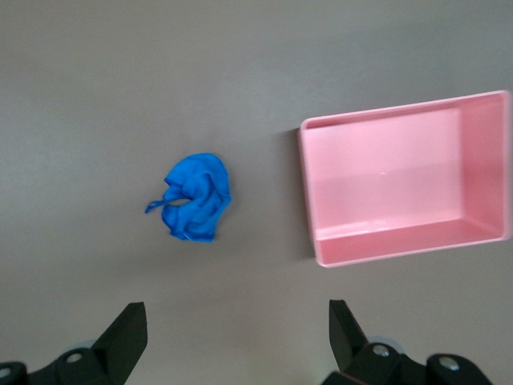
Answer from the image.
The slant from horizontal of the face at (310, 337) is 0°.
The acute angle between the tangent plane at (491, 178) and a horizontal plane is 79°.
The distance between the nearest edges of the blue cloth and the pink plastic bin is 13.3cm.
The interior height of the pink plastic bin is 8.2cm.
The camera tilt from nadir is 10°.
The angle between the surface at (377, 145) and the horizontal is 1°.
